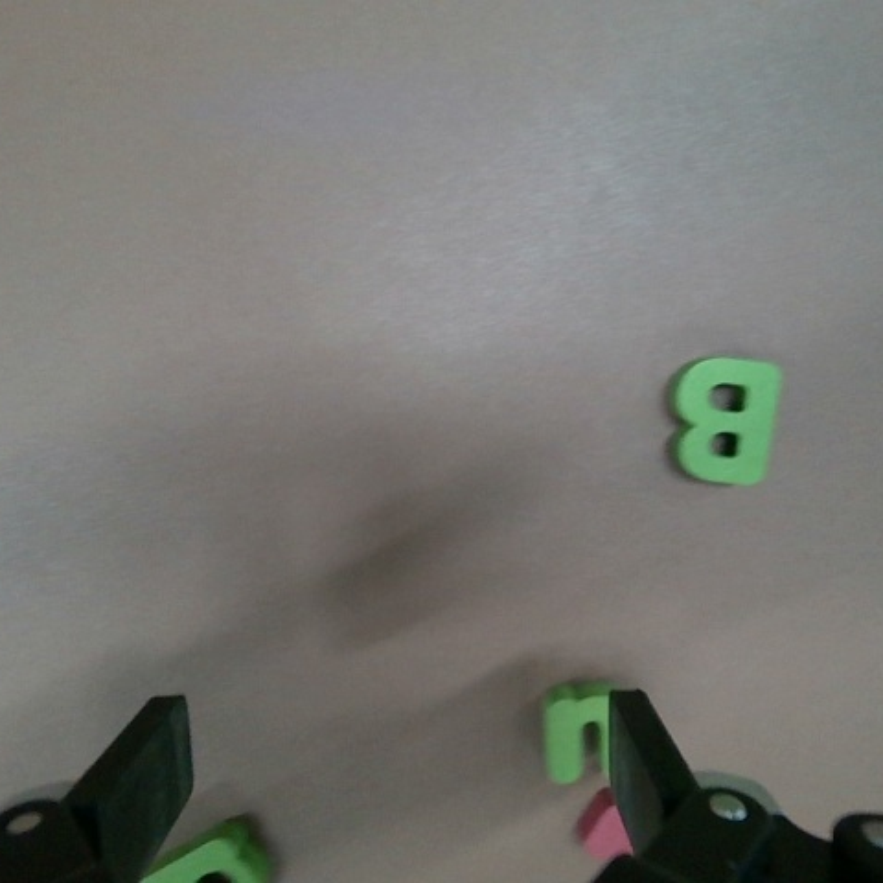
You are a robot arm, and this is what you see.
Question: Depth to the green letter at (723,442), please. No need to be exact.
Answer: 0.18 m

